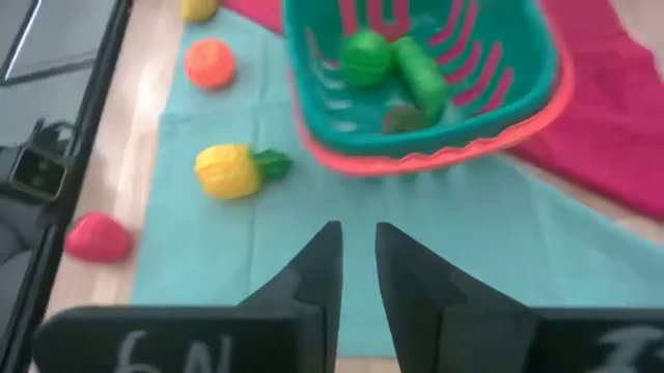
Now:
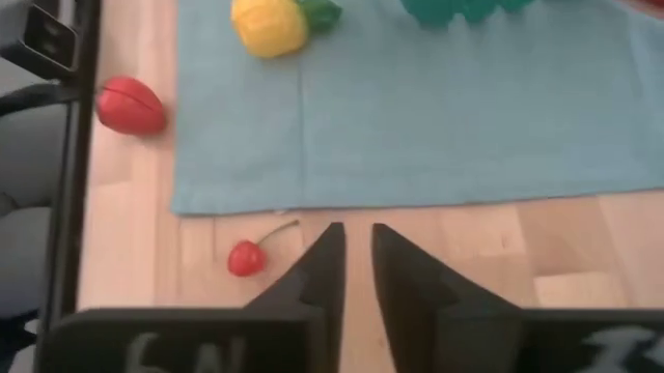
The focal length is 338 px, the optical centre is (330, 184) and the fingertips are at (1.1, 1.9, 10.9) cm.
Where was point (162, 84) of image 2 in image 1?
[132, 218]
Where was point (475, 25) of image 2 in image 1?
[405, 182]
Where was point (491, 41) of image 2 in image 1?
[417, 198]
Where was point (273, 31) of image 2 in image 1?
[228, 183]
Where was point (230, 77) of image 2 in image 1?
[193, 214]
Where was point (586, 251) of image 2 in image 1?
out of view
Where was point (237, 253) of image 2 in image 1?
out of view
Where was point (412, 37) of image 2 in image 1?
[351, 190]
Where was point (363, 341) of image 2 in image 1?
out of view
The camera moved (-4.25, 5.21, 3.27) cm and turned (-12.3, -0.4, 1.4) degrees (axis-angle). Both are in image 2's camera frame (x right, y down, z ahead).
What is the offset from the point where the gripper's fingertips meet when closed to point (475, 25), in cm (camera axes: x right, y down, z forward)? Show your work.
In image 1: (405, 182)
Lens distortion: small
Without the rotation = (405, 182) rotated by (12.3, 0.4, -1.4) degrees = (408, 106)
Shift in y = 106 − 25 = 81 px
Pixels from centre = 106 − 184 = -78 px
Depth = (focal length × move down − pixels from centre × move ahead) ÷ shift = (338 × 5.21 − (-78) × 3.27) ÷ 81 = (1760.98 − (-255.06)) ÷ 81 = 2016.04 ÷ 81 = 24.9 cm
Right of the camera ≈ 10.8 cm
Down from the camera ≈ -11.9 cm
Offset = (right, down, depth) − fingertips = (10.8, -11.9, 24.9) − (1.1, 1.9, 10.9) = (9.7, -13.8, 14.0) cm
Would the fingertips close on that exact spot? no
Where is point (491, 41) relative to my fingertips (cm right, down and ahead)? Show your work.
In image 1: (417, 198)
Lens distortion: small
Without the rotation = (417, 198) rotated by (12.3, 0.4, -1.4) degrees = (420, 123)
Shift in y = 123 − 41 = 82 px
Pixels from centre = 123 − 184 = -61 px
Depth = (focal length × move down − pixels from centre × move ahead) ÷ shift = (338 × 5.21 − (-61) × 3.27) ÷ 82 = (1760.98 − (-199.47)) ÷ 82 = 1960.45 ÷ 82 = 23.9 cm
Right of the camera = (x − centre x) × depth ÷ focal length = (491 − 330) × 23.9 ÷ 338 = 11.4 cm
Down from the camera = (y − centre y) × depth ÷ focal length = (41 − 184) × 23.9 ÷ 338 = -10.1 cm
Offset = (right, down, depth) − fingertips = (11.4, -10.1, 23.9) − (1.1, 1.9, 10.9) = (10.3, -12.0, 13.0) cm
Would the fingertips close on that exact spot? no
